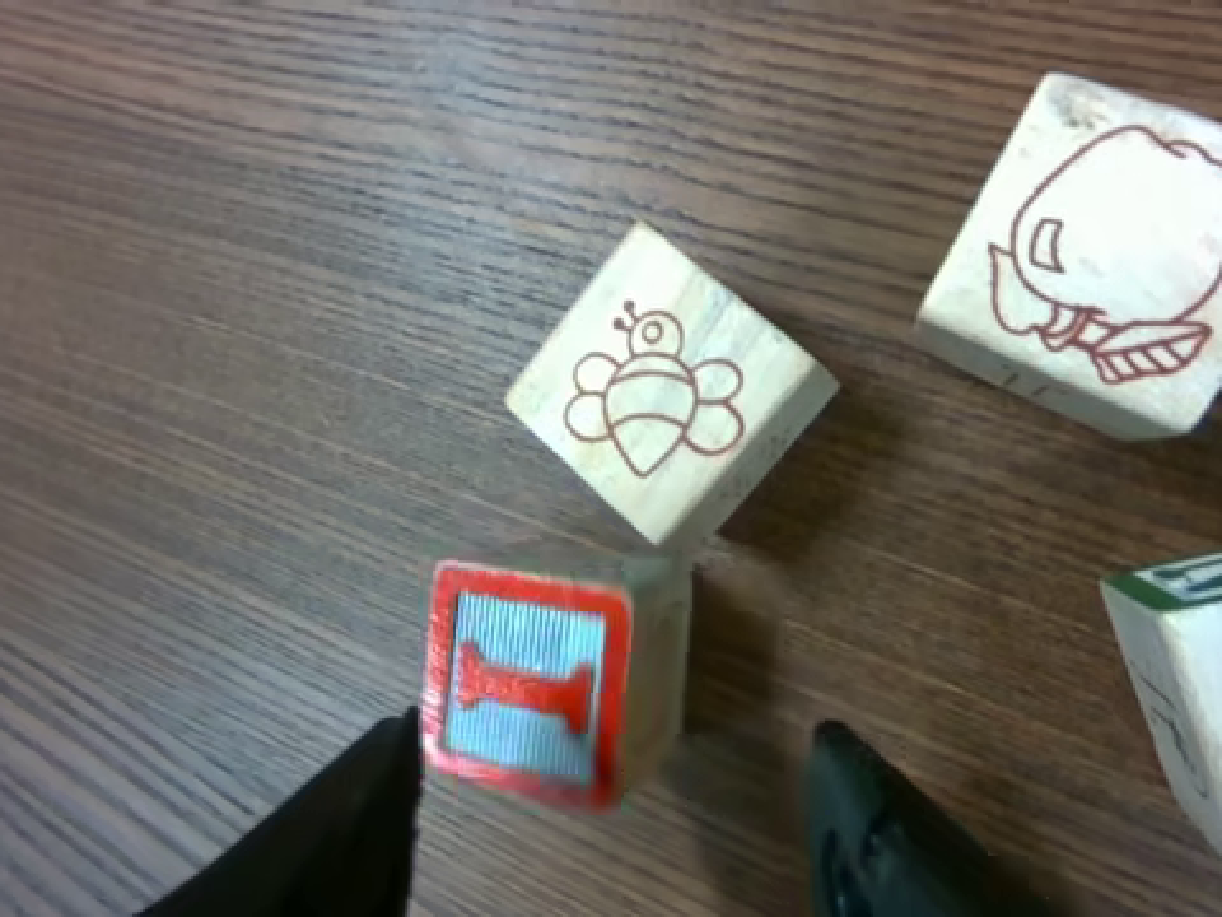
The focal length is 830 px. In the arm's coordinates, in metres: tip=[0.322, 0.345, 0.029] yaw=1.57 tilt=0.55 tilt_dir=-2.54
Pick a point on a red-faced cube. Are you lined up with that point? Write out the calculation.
Red-faced cube: pixel (556, 640)
Where the gripper would land: (647, 724)
Offset right in the image ≈ -0.011 m
Offset up in the image ≈ 0.011 m
Image right, in the arm's axes = (cos(yaw), sin(yaw)) = (cos(1.57), sin(1.57)) = (0.001, 1.000)
Image up, in the arm's axes = (-sin(yaw), cos(yaw)) = (-1.000, 0.001)
Move = offset right × image right + offset up × image up = -0.011 × (0.001, 1.000) + 0.011 × (-1.000, 0.001) = (-0.011, -0.011) m
Goal = tip + move = (0.322, 0.345) + (-0.011, -0.011) = (0.311, 0.334) m
Distance to move = √((-0.011)² + (-0.011)²) = 0.016 m
Lined up (within 0.02 m)? 0.016 < 0.02, so yes
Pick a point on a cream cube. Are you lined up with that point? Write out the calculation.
Cream cube: pixel (1144, 220)
Where the gripper would land: (647, 724)
Offset right in the image ≈ 0.056 m
Offset up in the image ≈ 0.059 m
Image right, in the arm's axes = (cos(yaw), sin(yaw)) = (cos(1.57), sin(1.57)) = (0.001, 1.000)
Image up, in the arm's axes = (-sin(yaw), cos(yaw)) = (-1.000, 0.001)
Move = offset right × image right + offset up × image up = 0.056 × (0.001, 1.000) + 0.059 × (-1.000, 0.001) = (-0.059, 0.056) m
Goal = tip + move = (0.322, 0.345) + (-0.059, 0.056) = (0.263, 0.401) m
Distance to move = √((-0.059)² + 0.056²) = 0.081 m
Lined up (within 0.02 m)? 0.081 ≥ 0.02, so no
